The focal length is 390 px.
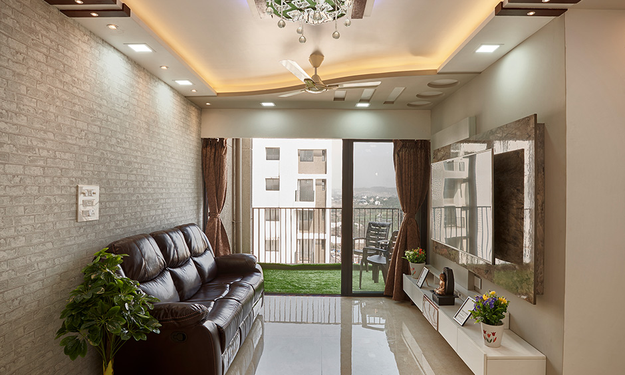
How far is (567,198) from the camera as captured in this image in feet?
7.85

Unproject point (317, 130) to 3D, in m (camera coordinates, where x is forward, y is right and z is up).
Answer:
(5.34, 0.07, 0.78)

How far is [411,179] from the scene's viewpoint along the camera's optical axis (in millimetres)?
5320

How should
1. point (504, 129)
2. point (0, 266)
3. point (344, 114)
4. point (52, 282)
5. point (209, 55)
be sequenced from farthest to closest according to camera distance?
point (344, 114)
point (209, 55)
point (504, 129)
point (52, 282)
point (0, 266)

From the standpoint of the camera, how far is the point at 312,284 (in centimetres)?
608

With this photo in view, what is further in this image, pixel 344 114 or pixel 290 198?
pixel 290 198

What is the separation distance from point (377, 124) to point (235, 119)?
1962 mm

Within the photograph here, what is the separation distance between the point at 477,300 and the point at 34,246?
2939 millimetres

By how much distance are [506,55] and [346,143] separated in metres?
2.58

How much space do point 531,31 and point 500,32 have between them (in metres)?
0.21

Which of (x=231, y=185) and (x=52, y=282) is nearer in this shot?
(x=52, y=282)

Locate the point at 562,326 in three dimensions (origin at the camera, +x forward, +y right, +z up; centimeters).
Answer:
(239, 154, -86)

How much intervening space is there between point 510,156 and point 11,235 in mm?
3212

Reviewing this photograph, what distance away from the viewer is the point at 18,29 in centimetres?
216

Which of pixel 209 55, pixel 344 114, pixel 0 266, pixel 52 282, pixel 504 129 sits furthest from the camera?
pixel 344 114

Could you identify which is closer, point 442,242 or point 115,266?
point 115,266

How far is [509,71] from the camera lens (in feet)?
10.2

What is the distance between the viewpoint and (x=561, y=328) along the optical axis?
2.41 metres

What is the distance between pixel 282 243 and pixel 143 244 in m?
4.46

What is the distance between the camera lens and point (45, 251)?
2391 millimetres

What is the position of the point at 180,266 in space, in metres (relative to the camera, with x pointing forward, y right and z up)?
(3.85, -1.31, -0.79)

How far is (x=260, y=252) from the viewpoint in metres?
7.57

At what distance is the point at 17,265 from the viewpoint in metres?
2.18
